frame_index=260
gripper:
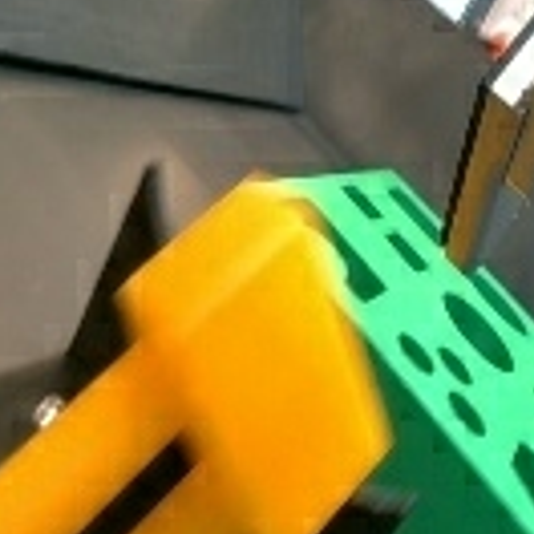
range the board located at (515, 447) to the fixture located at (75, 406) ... 23.9cm
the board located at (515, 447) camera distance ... 31.1cm
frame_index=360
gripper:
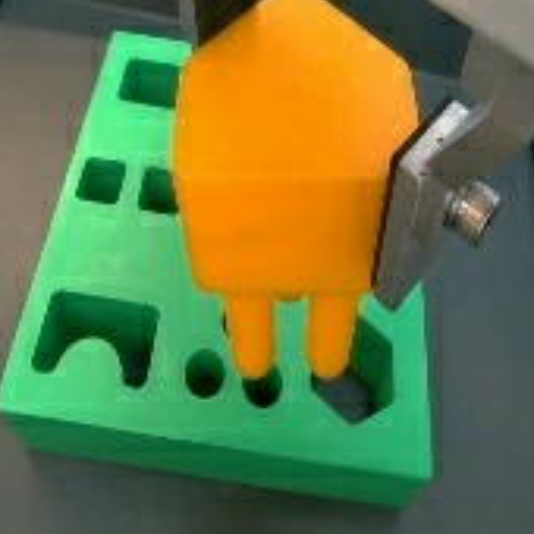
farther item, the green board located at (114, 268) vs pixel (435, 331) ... pixel (435, 331)
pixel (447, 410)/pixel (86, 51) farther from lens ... pixel (86, 51)
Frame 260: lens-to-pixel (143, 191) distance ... 22.0cm
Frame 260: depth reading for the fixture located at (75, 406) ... 14.4cm
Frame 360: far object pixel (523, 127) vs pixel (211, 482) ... pixel (211, 482)
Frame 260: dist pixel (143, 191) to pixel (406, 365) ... 14.5cm
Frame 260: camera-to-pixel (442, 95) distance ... 58.8cm
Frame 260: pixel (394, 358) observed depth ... 29.7cm
